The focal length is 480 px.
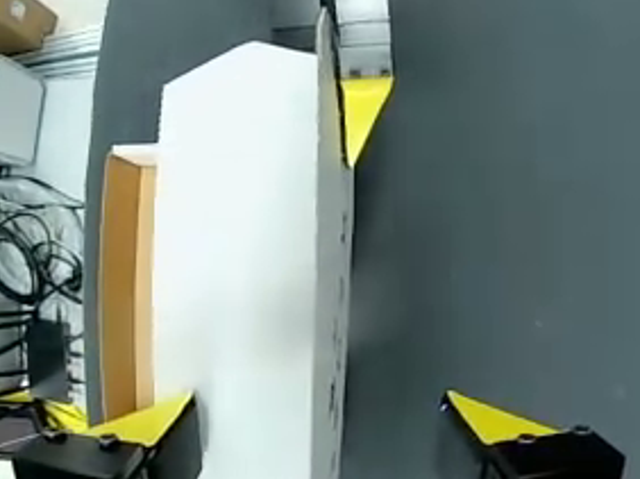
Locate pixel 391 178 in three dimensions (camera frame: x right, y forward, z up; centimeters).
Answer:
(4.5, 29.8, 3.9)

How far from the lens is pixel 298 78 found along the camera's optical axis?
0.396 feet

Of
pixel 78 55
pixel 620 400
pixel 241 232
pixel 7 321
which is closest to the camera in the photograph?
pixel 241 232

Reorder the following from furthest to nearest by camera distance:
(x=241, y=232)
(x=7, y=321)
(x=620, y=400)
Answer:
(x=7, y=321)
(x=620, y=400)
(x=241, y=232)

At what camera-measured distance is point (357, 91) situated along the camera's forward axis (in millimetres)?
176

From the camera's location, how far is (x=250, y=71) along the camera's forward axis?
0.123 m

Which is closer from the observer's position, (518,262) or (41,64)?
(518,262)

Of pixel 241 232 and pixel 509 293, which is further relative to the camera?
pixel 509 293

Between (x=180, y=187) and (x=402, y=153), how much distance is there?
0.196 metres

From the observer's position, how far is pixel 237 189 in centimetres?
12.6

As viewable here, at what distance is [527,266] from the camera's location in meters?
0.289

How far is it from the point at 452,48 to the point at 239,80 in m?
0.223

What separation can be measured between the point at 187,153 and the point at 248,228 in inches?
1.09

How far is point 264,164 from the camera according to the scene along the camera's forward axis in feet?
0.405

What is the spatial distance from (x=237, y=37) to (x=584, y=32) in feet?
0.829

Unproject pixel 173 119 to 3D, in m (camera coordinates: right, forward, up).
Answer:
(-0.042, 0.129, 0.034)

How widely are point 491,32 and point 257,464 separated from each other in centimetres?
30.0

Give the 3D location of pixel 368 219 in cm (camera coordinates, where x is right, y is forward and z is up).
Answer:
(3.0, 29.7, 1.3)

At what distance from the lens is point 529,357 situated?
28.7 cm

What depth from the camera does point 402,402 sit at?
29.3 cm

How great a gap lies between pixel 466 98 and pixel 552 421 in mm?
226

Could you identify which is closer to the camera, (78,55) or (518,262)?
(518,262)

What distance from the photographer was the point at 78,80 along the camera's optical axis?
103.0 centimetres
